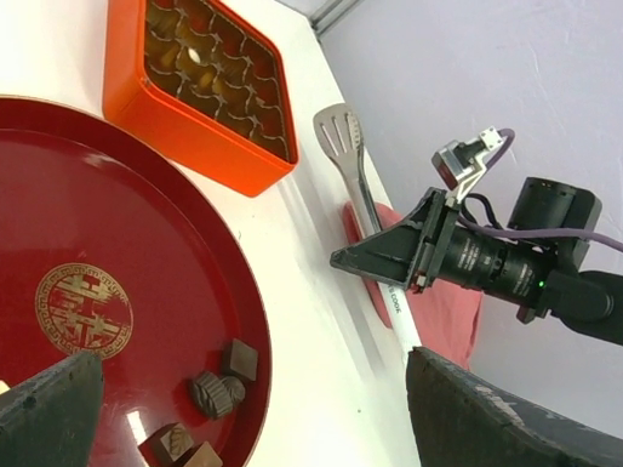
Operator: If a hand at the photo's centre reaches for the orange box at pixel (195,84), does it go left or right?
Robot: left
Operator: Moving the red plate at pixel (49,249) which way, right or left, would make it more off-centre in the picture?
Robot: left
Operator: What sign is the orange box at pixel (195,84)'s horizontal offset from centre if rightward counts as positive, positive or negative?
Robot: negative
